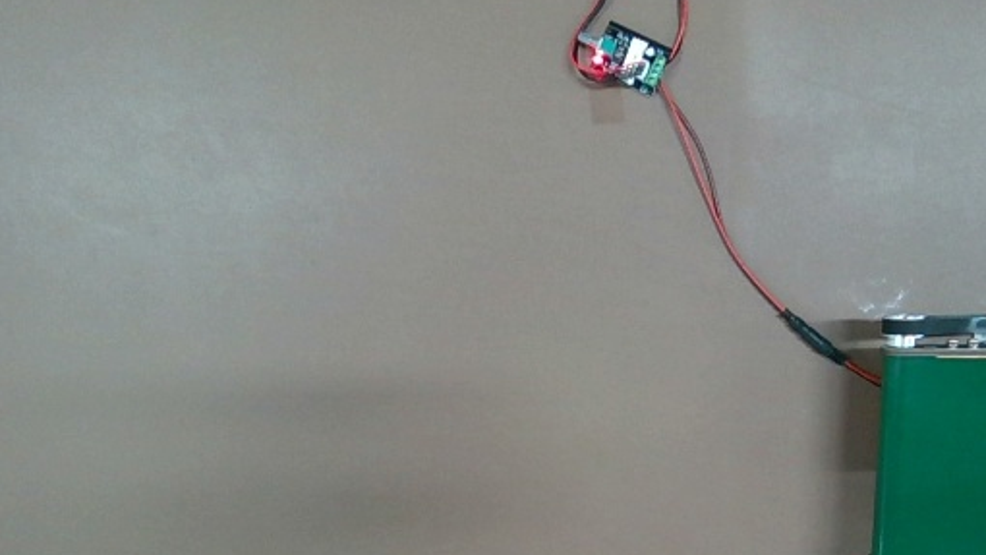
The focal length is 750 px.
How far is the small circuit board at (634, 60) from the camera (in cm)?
52.1
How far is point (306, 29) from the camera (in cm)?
54.6
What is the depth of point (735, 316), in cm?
56.7
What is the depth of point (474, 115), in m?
0.551
